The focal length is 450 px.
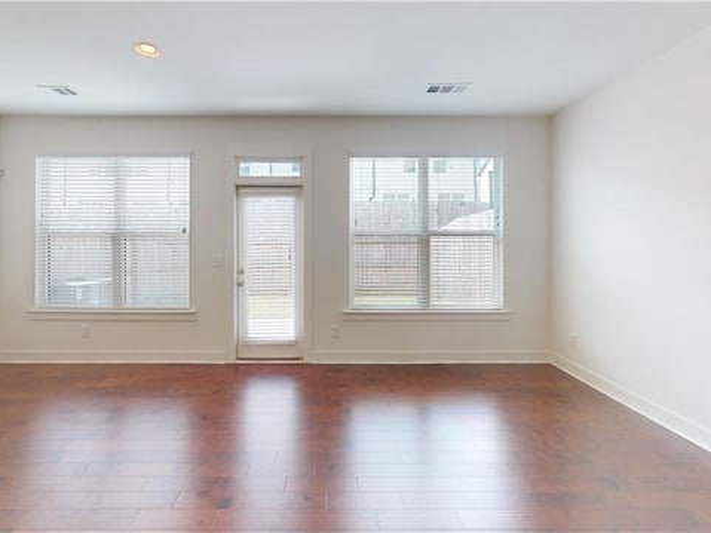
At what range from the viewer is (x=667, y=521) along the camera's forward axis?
7.02 ft

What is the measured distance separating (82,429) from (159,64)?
2.77 meters

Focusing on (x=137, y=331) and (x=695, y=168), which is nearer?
(x=695, y=168)

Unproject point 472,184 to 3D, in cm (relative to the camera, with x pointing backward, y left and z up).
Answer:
(-506, -129, 91)

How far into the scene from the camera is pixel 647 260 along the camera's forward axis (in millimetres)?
3564

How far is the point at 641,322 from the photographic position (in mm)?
3612

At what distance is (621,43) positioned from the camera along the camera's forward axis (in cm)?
323

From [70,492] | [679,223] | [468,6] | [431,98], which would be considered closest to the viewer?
[70,492]

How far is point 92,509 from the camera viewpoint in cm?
208

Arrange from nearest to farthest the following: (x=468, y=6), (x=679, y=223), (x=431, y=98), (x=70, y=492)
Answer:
(x=70, y=492) < (x=468, y=6) < (x=679, y=223) < (x=431, y=98)

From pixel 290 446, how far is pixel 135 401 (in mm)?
1600

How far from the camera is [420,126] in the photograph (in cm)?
493

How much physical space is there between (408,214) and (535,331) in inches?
74.6

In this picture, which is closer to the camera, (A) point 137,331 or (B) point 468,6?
(B) point 468,6

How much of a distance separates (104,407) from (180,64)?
9.08ft

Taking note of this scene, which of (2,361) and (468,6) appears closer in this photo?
(468,6)

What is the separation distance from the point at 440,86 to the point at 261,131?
1963 millimetres

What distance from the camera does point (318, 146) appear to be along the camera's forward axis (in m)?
4.88

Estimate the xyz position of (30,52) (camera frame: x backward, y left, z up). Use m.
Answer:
(-3.15, 2.39, 1.57)

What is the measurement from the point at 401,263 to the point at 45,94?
12.7 ft

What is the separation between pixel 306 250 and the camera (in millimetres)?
4887

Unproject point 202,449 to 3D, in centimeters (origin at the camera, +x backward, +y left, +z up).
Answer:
(-274, 96, -114)

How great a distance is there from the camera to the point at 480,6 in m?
2.71
